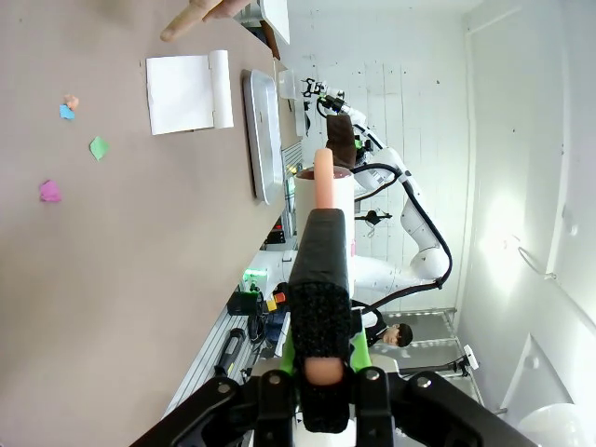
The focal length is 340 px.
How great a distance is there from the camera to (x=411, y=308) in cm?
426.9

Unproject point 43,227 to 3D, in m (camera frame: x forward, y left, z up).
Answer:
(0.220, 0.207, 0.001)

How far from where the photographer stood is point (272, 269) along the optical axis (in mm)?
1150

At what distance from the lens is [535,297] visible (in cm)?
221.2

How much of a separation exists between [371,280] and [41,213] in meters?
0.989

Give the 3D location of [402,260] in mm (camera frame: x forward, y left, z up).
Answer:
(3939, -1264, -383)

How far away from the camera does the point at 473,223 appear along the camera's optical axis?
359.2cm

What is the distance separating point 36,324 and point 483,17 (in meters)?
3.851

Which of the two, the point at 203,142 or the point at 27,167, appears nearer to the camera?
the point at 27,167

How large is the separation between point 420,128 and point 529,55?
5.378 feet

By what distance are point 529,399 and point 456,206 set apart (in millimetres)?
2339

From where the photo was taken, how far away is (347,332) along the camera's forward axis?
100 mm

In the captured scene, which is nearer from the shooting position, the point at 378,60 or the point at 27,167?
the point at 27,167

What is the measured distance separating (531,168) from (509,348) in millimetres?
1629

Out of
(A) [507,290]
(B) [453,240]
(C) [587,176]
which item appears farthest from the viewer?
(B) [453,240]

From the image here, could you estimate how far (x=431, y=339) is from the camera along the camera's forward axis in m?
3.811

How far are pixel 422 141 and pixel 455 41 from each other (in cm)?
126.6

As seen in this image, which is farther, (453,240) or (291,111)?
(453,240)

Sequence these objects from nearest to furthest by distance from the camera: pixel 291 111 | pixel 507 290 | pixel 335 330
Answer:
pixel 335 330 → pixel 291 111 → pixel 507 290

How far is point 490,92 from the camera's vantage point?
2.821m

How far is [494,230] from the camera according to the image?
3.027m

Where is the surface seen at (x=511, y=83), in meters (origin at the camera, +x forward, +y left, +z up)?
(2.369, -1.884, 1.279)

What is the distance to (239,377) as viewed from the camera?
1.045 metres
